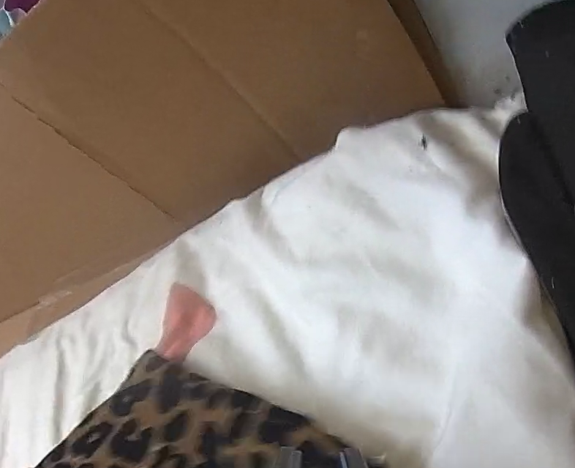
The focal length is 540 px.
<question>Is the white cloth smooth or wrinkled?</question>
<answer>Wrinkled</answer>
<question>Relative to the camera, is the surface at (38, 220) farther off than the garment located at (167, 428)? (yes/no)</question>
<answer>Yes</answer>
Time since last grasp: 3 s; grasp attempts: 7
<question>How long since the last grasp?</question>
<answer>3 seconds</answer>
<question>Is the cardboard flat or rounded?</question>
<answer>Flat</answer>
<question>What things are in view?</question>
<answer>Brown cardboard, white fabric, a leopard-print cloth, a small pink piece and a black item are in view.</answer>
